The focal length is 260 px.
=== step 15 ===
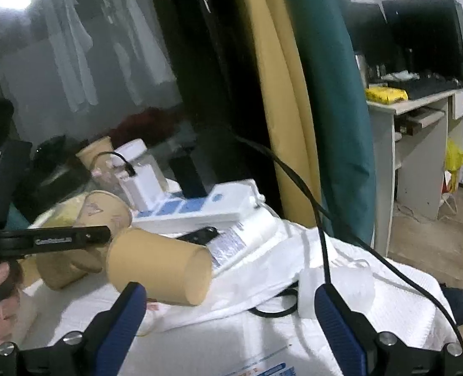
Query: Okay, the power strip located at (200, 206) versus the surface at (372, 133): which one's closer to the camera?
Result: power strip located at (200, 206)
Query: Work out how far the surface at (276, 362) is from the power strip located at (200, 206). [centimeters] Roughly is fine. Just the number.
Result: 22
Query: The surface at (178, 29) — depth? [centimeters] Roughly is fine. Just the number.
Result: 86
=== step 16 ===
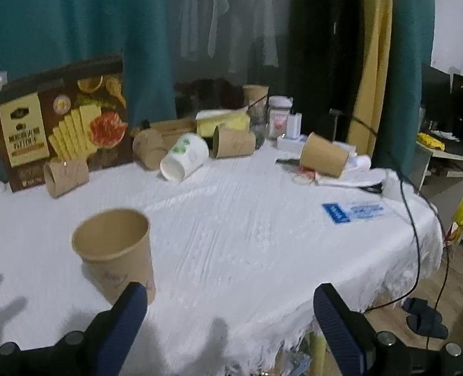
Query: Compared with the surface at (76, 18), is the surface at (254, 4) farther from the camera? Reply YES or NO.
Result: YES
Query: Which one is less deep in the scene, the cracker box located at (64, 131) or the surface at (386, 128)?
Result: cracker box located at (64, 131)
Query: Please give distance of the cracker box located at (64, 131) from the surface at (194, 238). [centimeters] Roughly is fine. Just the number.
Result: 41
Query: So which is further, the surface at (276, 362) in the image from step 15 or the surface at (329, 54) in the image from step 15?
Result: surface at (329, 54) in the image from step 15
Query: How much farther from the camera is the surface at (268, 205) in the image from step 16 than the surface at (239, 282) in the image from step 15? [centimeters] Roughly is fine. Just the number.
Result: 18
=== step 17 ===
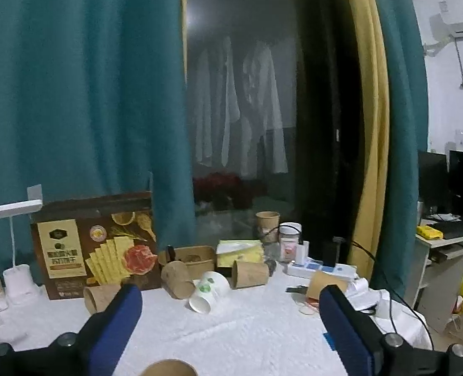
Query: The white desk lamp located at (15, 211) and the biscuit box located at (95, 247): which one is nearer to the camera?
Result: white desk lamp
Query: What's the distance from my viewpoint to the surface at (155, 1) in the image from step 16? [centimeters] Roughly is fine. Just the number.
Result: 48
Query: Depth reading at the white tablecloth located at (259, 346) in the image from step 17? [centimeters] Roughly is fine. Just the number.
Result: 41
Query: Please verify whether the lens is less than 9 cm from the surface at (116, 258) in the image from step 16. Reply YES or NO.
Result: NO
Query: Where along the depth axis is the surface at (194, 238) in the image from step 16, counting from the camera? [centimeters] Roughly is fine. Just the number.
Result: 33
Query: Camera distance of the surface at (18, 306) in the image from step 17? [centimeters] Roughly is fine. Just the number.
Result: 46
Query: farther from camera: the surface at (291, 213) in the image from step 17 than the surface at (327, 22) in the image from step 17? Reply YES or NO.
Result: YES
